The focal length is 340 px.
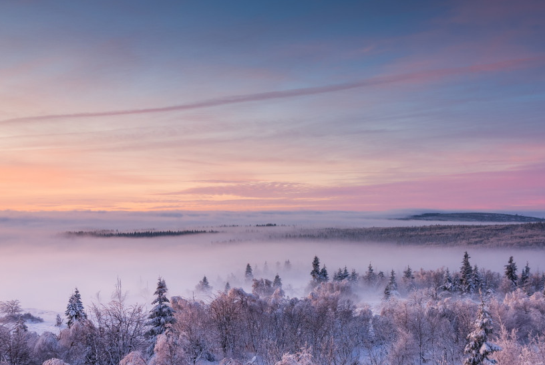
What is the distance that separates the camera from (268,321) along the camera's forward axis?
56.1 m

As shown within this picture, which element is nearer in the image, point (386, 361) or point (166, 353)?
point (166, 353)

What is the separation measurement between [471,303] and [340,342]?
29.1 meters

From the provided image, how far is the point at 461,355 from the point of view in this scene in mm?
47738

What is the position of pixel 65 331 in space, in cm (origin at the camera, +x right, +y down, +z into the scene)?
(-2529, 1837, 4230)

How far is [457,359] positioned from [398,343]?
37.1 ft

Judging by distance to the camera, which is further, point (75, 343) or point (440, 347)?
point (440, 347)

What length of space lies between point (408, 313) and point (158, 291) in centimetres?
3937

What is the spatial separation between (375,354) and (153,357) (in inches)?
1695

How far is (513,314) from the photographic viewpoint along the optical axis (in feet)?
177

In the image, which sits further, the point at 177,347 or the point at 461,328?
the point at 461,328

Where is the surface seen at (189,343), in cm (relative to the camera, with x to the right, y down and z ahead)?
(-909, 1786, 3740)

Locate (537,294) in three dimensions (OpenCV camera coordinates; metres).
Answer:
(57.93, 24.67, 72.03)

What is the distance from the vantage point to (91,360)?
40.5 m

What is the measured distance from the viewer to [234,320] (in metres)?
51.4

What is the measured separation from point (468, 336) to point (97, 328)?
4138 cm

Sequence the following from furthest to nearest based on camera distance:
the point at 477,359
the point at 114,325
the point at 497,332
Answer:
1. the point at 497,332
2. the point at 114,325
3. the point at 477,359

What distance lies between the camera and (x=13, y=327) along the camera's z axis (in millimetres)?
45738

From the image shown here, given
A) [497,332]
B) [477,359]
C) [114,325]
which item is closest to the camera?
[477,359]

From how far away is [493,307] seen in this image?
177ft

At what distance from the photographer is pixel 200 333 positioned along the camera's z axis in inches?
1883

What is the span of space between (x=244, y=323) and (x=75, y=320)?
24.7m

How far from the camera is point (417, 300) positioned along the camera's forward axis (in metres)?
68.1
